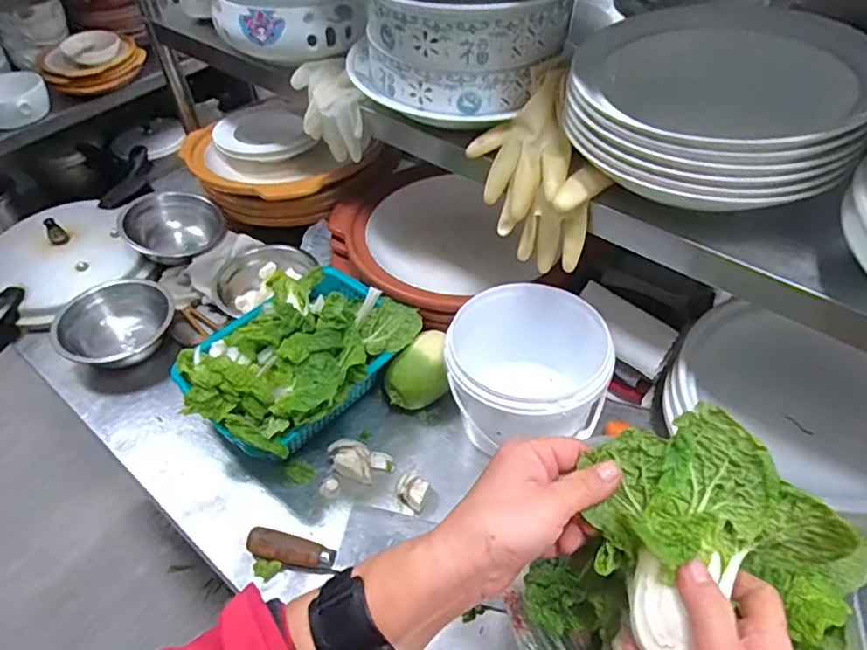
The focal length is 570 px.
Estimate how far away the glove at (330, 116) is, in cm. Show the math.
Endpoints: (326, 59), (357, 162)
Physical size ≈ 16.2 cm
Size in pixels = √((357 − 326)² + (162 − 59)²) = 108 px
Depth = focal length × physical size / size in pixels = 570 × 16.2 / 108 = 85.5 cm
